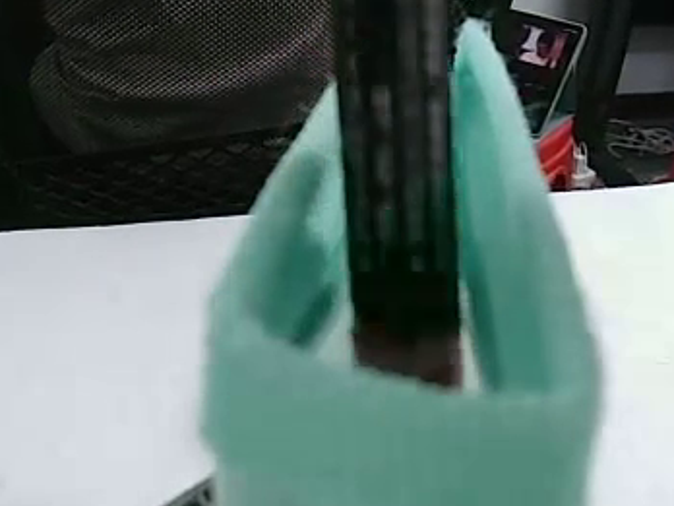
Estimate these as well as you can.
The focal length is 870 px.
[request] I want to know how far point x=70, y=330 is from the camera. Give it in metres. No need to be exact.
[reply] 0.42 m
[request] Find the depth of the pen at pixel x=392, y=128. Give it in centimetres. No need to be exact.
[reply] 8 cm
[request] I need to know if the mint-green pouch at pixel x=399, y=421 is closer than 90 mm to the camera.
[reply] yes
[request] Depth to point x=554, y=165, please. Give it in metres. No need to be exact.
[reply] 1.67 m
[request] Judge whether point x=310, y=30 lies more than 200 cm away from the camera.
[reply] no
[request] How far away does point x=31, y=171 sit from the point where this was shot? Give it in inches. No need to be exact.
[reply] 31 in
